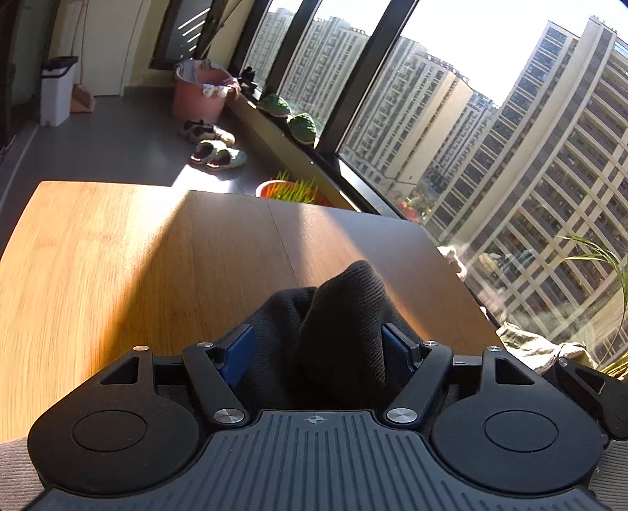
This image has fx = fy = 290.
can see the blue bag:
No.
